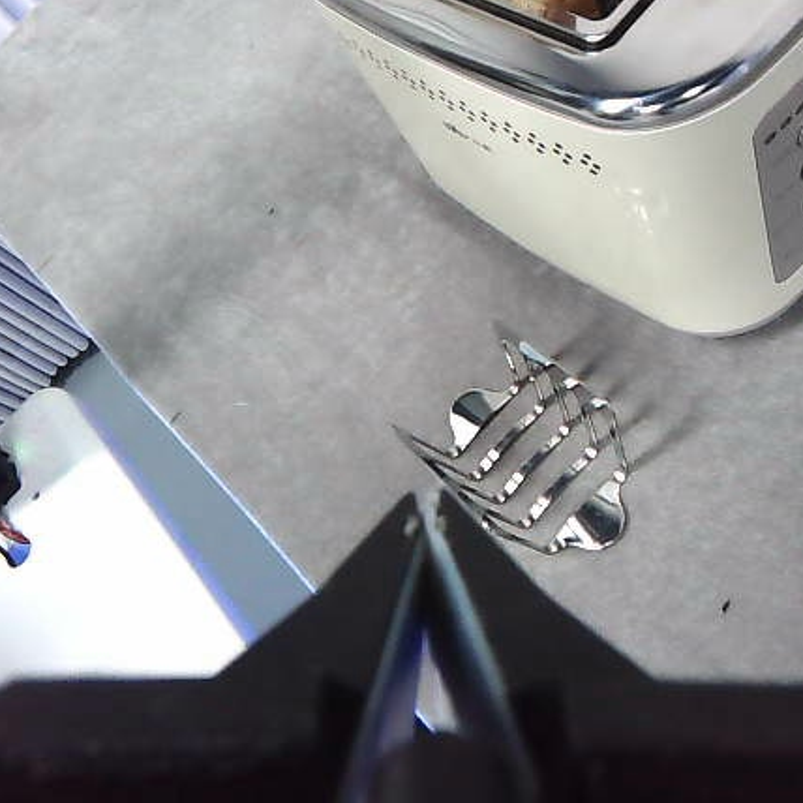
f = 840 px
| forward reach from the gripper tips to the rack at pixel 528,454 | 27.7 centimeters |
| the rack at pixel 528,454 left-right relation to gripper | right |
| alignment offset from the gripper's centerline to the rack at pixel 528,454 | right: 5.1 centimeters, down: 13.3 centimeters |
